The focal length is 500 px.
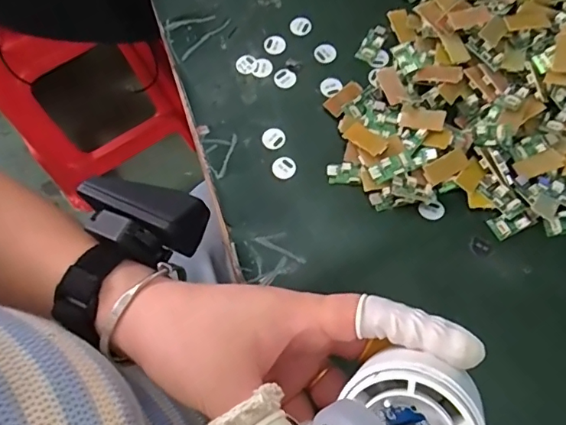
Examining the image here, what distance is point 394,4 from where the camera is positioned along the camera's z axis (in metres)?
0.410

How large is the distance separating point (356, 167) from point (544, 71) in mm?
153

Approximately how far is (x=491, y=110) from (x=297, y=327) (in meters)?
0.234

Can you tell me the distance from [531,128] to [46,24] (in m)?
0.797

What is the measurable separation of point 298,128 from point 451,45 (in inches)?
5.16

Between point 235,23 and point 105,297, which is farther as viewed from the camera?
point 235,23

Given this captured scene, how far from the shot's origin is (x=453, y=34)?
0.374 metres

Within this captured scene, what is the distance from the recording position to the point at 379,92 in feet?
1.222

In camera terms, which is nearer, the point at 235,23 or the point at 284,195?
the point at 284,195

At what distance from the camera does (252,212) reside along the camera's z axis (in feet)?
1.141

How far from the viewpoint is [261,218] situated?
1.131ft

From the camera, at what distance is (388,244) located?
13.27 inches

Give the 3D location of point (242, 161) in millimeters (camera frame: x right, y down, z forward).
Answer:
(-30, -37, 363)

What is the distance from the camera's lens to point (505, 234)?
326 millimetres

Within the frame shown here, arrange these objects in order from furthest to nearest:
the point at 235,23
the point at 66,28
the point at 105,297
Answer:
the point at 66,28 → the point at 235,23 → the point at 105,297

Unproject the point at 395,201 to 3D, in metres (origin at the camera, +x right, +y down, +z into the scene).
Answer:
(0.078, -0.008, 0.341)

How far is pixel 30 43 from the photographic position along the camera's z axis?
763 mm

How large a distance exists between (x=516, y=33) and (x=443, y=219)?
0.514 ft

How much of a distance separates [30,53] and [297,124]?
601 millimetres

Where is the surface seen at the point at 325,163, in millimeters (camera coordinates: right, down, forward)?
(30, -35, 355)

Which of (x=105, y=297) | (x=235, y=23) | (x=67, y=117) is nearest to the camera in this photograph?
(x=105, y=297)

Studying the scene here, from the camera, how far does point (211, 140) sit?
366mm

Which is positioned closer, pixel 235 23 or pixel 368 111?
pixel 368 111
